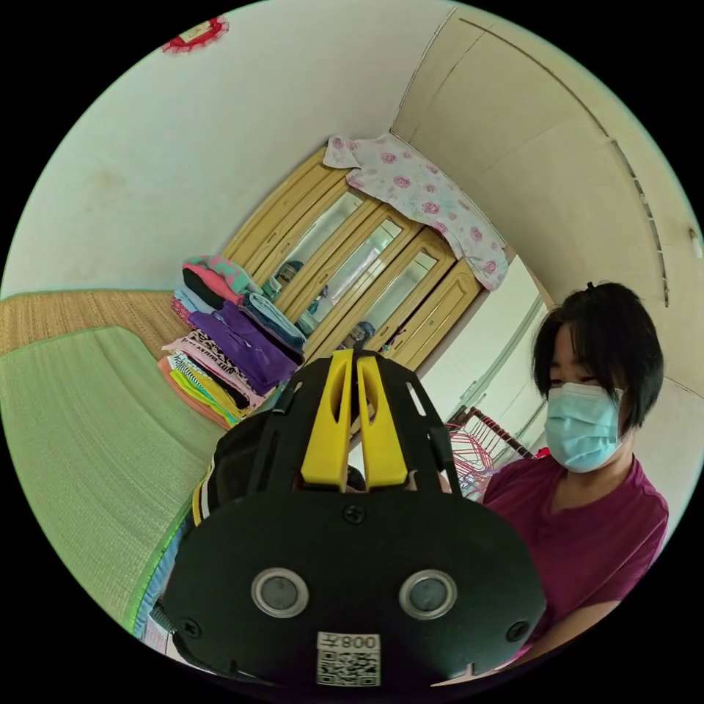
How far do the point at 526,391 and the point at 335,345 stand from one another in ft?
11.387

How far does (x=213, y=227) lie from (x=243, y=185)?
493 mm

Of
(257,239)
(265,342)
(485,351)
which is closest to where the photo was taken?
(265,342)

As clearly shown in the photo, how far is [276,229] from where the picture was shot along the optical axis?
190.5cm

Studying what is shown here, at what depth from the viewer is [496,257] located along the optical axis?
84.45 inches

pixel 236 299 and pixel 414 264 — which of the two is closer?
pixel 236 299

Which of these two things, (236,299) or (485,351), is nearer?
(236,299)

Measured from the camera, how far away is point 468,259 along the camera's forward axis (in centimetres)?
211.9

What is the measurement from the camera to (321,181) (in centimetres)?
176.0

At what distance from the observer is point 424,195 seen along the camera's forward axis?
5.914ft

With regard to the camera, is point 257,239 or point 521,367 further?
point 521,367

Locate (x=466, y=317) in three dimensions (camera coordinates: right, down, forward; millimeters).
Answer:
(1464, -535, 2425)

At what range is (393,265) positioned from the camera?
7.312 feet

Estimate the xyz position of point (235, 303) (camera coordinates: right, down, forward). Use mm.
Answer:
(-904, -423, 1406)

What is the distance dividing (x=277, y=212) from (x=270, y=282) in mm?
812

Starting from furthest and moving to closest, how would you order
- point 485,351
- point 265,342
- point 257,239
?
point 485,351 → point 257,239 → point 265,342

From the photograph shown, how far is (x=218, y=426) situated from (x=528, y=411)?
4.737 meters

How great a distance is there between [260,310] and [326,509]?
1.601 m

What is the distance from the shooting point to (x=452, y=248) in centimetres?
199.3

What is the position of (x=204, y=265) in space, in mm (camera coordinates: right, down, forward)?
(-1242, -772, 1359)

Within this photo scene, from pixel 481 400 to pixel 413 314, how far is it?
5.763 feet

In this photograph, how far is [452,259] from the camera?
2.155 metres

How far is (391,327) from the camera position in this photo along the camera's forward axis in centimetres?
234.8
